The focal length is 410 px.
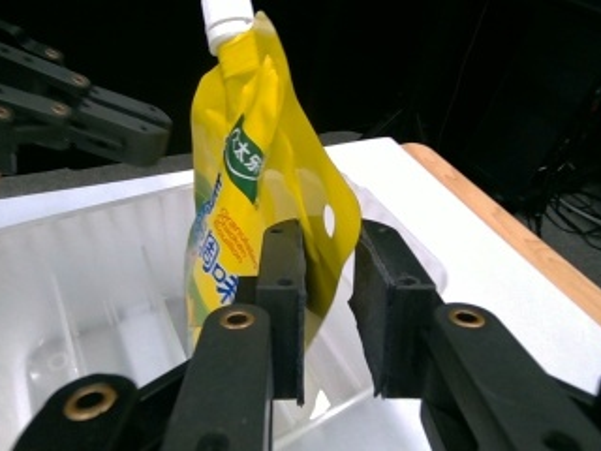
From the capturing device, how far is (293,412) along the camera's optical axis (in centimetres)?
25.0

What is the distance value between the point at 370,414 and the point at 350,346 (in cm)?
4.3

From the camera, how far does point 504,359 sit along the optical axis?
0.195 ft

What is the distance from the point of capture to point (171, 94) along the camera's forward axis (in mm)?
1105

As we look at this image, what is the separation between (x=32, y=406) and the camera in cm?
22.7

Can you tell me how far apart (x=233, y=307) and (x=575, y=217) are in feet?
6.28

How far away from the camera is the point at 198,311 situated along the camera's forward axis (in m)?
0.18

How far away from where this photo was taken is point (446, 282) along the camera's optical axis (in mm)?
231

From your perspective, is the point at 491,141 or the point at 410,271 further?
the point at 491,141

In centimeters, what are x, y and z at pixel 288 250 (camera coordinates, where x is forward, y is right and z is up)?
(9.0, -0.3, -0.6)

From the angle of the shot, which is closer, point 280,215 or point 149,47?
point 280,215

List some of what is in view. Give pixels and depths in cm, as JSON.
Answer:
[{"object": "tub", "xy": [38, 311], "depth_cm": 23.9}, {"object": "pouch", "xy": [260, 188], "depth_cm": 12.7}]

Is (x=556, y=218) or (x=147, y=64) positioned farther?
(x=556, y=218)

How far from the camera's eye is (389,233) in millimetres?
97

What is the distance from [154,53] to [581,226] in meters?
1.63

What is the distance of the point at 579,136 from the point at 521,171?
282 mm

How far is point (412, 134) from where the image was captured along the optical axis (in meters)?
1.42

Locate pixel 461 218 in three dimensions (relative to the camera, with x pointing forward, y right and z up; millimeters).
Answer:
(418, 164, 7)
